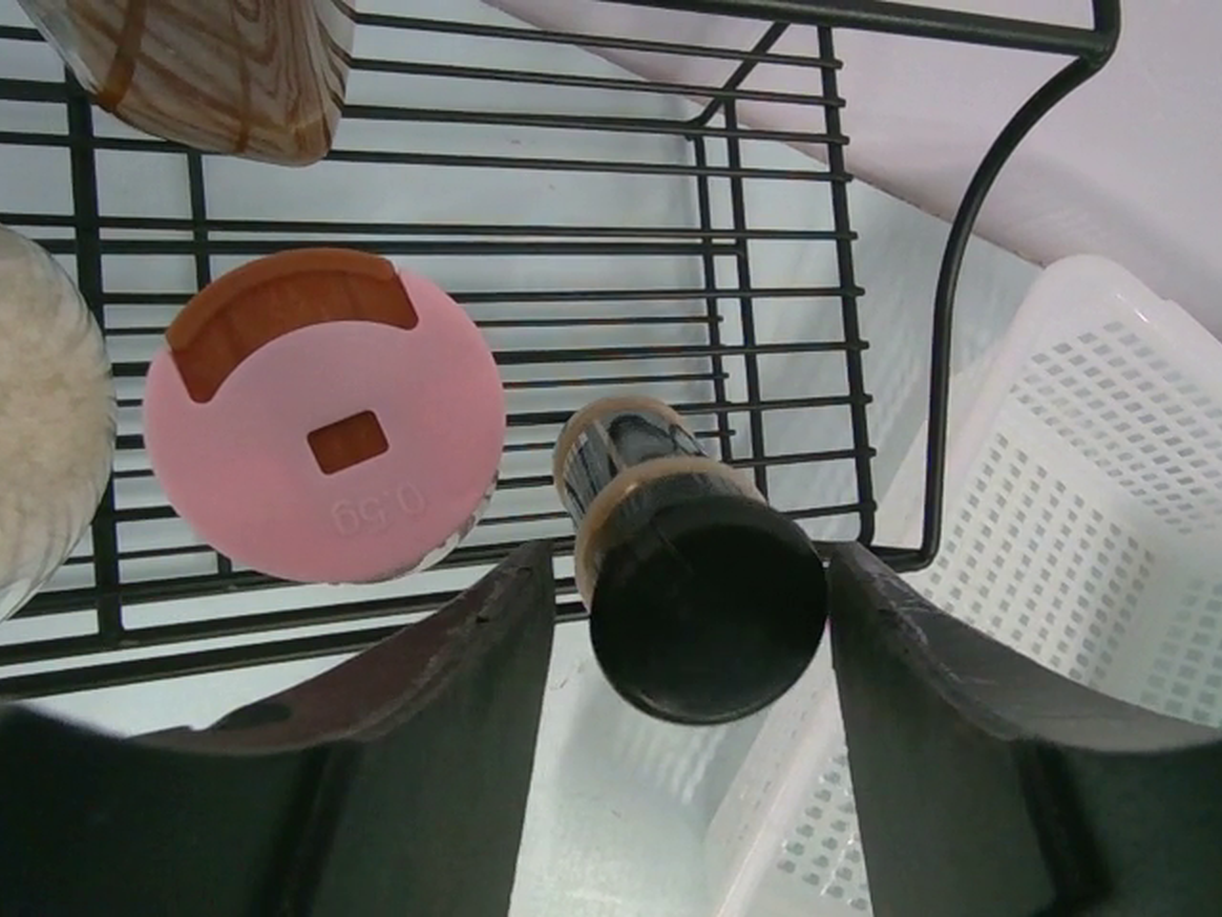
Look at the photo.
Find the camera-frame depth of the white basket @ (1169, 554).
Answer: Looks like 484 mm.
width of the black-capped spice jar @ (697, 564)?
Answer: That'd be about 37 mm.
